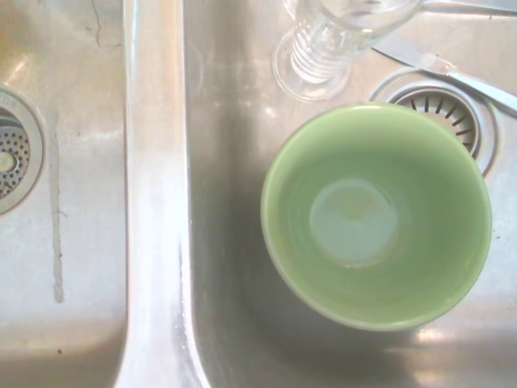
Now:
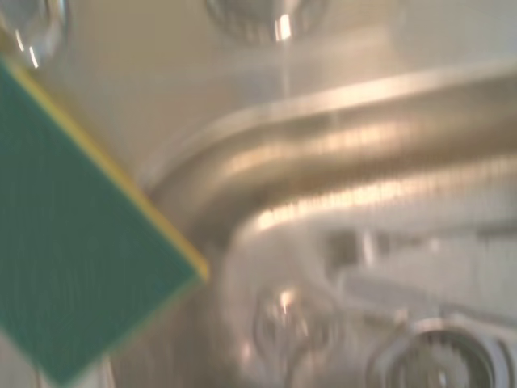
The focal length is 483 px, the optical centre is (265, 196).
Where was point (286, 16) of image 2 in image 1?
out of view
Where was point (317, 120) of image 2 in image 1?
out of view
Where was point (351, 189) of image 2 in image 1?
out of view
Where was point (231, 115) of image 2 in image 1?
out of view
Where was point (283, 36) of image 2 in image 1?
out of view
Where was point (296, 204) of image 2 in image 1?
out of view
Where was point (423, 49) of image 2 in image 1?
out of view
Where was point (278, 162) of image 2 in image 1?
out of view
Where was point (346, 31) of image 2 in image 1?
out of view
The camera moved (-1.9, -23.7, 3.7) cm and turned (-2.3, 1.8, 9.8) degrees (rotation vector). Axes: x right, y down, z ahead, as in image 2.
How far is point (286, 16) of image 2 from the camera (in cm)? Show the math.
Match in image 1: out of view, so can't triangulate
Depth ~ 37.5 cm
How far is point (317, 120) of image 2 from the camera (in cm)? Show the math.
Match in image 1: out of view, so can't triangulate
Depth ~ 37.5 cm
